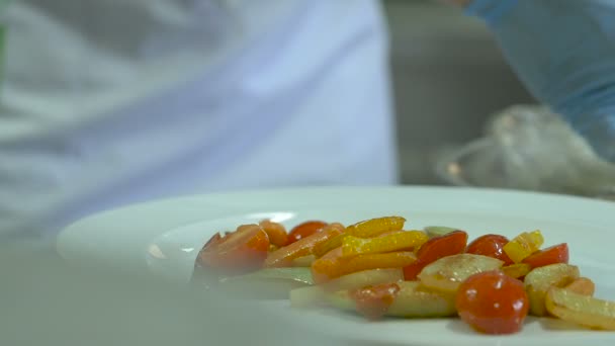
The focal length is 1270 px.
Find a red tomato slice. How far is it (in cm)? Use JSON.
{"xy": [236, 250], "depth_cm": 50.8}
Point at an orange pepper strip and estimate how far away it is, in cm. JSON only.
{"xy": [357, 263], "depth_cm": 49.1}
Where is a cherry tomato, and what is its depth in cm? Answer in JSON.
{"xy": [493, 303], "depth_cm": 44.1}
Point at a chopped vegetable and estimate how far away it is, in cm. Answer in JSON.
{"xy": [406, 301], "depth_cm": 46.3}
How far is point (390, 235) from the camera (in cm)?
50.9
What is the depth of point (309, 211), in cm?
63.4
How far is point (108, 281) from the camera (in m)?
0.249
